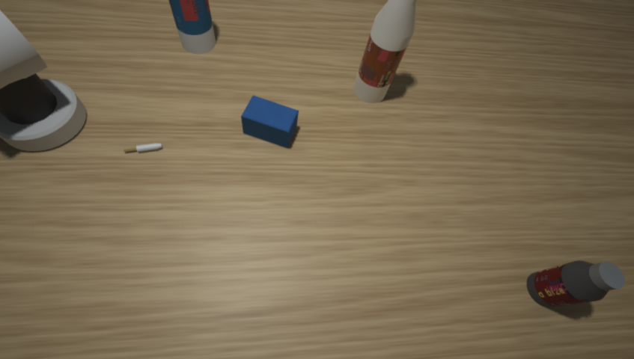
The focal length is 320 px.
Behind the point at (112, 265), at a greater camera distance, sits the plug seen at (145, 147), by 70 mm.
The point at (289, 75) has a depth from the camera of 582 mm.
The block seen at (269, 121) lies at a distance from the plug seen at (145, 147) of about 184 mm.
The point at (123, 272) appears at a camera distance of 397 mm.
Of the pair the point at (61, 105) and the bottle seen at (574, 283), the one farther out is the point at (61, 105).
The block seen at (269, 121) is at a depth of 474 mm.
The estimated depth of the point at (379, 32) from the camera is 459 mm.
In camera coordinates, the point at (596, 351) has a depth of 426 mm.
